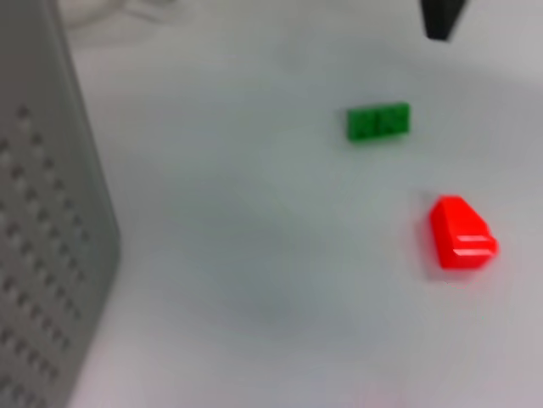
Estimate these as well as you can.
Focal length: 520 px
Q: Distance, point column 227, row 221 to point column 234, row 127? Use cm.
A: It comes to 5.8 cm.
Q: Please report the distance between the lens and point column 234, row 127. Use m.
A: Depth: 0.275 m.
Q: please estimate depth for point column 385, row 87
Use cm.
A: 29.6 cm.
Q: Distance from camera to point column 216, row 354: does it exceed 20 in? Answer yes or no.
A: no
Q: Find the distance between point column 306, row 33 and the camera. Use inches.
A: 12.4 in or so.
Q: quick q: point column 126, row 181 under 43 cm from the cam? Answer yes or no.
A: yes
